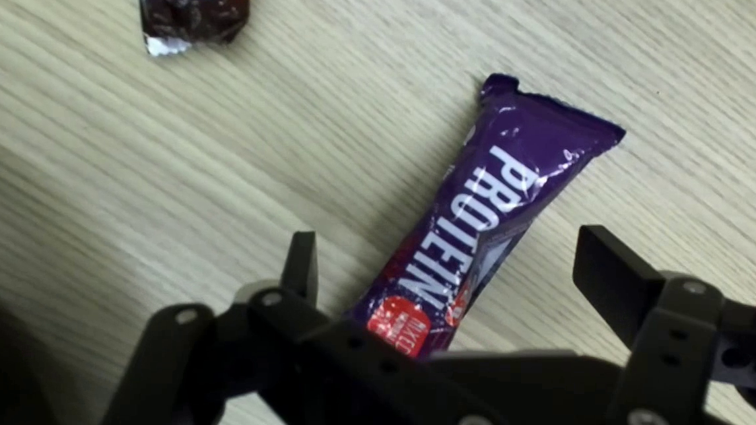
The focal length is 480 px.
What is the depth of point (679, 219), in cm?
19.3
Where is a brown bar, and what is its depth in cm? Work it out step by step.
Location: (197, 0)
Endpoints: (140, 9), (249, 0)
Apparent size = sqrt((249 - 140)**2 + (9 - 0)**2) = 109 px
Actual size ~ 3.2 cm
Depth = focal length * actual size / apparent size = 480 * 3.2 / 109 = 14.1 cm
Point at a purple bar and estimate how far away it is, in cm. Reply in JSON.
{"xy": [457, 225], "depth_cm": 15.4}
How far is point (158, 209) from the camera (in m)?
0.18
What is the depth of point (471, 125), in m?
0.18
